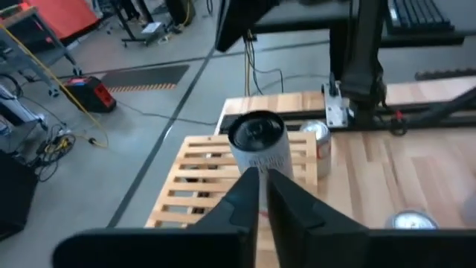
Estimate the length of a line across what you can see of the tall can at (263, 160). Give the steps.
Actual size ≈ 5.0 cm
Edges: (239, 171), (289, 149)
Size in pixels = sqrt((289 - 239)^2 + (171 - 149)^2) = 55 px
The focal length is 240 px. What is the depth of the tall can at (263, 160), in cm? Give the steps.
Depth = focal length * actual size / size in pixels = 240 * 5.0 / 55 = 21.8 cm
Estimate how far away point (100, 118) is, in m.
2.717
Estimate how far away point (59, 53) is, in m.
3.777
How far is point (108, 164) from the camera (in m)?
2.127
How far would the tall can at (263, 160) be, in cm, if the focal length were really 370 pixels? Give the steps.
Depth = focal length * actual size / size in pixels = 370 * 5.0 / 55 = 33.6 cm
